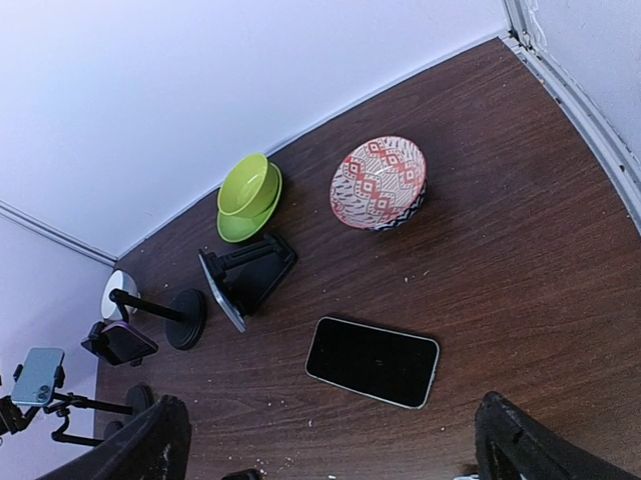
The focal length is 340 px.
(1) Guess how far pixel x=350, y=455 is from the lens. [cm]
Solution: ~30.6 cm
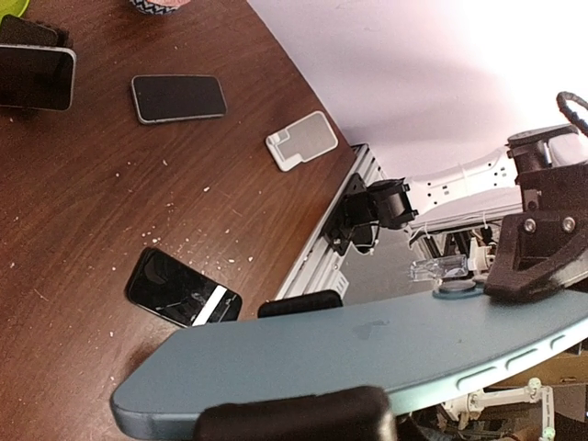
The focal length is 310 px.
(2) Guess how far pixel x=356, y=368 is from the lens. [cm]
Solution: ~6.8 cm
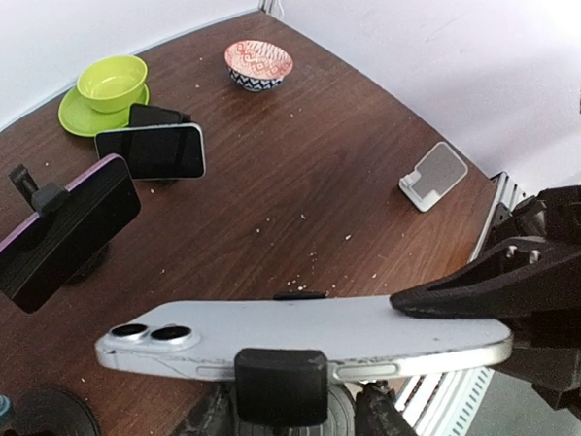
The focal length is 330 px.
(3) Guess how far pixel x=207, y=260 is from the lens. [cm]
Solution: ~38.2 cm
